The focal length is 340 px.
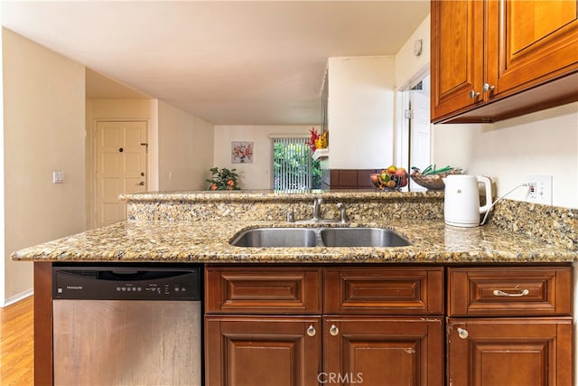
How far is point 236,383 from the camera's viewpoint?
3.65 ft

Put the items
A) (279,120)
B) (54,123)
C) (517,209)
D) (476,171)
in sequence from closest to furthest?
(517,209)
(476,171)
(54,123)
(279,120)

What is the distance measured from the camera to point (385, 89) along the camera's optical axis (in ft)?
11.1

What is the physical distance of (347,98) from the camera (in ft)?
11.2

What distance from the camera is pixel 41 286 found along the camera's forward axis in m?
1.13

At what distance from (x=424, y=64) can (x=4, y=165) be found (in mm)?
3383

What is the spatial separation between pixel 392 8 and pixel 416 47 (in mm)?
437

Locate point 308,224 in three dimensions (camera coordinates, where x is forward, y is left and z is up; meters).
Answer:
(1.63, -0.09, -0.15)

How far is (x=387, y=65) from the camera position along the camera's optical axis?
11.0ft

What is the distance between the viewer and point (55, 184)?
3305 mm

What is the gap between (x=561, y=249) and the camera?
1.11 metres

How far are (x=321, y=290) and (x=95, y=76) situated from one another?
13.3 feet

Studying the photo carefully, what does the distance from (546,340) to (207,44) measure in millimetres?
3037

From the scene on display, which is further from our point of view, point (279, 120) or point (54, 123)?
point (279, 120)

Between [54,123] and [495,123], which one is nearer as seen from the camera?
[495,123]

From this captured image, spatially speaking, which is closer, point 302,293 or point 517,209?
point 302,293

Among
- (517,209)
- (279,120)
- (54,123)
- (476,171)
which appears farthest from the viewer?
(279,120)

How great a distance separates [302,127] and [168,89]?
398 cm

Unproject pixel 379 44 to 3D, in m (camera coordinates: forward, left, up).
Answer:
(3.05, -0.81, 1.32)

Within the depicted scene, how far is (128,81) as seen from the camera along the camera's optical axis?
14.0ft

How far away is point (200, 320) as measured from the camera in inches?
44.0

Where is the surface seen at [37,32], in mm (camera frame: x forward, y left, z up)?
(2791, 2043, 1306)

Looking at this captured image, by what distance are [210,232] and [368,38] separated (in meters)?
2.32
